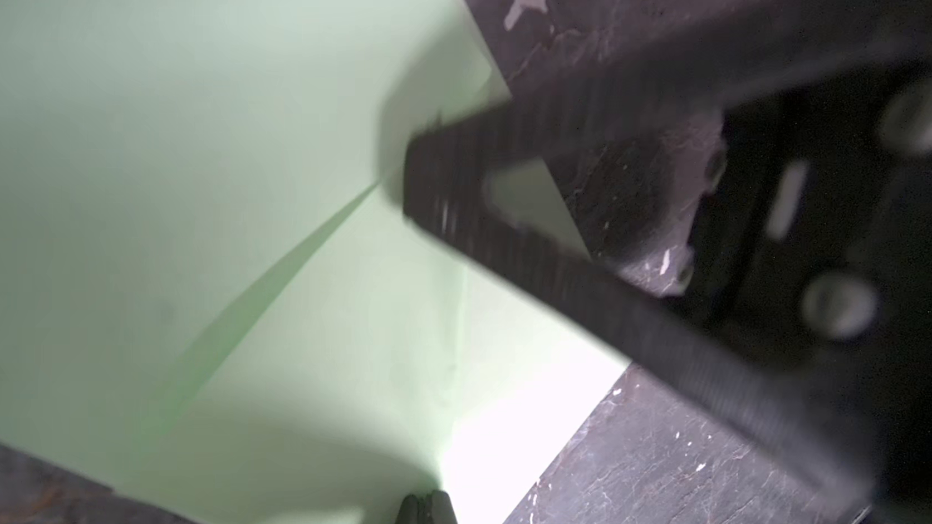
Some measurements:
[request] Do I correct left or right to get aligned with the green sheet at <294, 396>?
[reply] left
